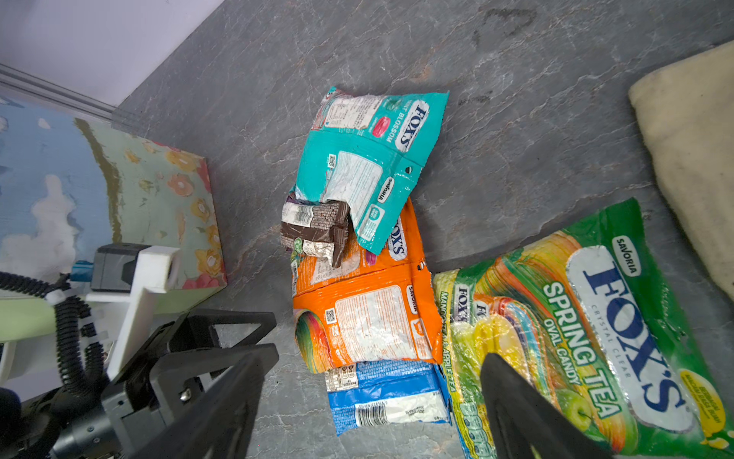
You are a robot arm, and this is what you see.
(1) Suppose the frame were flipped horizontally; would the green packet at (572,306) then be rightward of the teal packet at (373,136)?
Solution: no
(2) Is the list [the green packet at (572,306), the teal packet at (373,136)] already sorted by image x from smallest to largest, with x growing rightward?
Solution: no
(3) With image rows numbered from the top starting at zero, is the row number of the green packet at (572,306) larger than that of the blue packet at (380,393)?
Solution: no
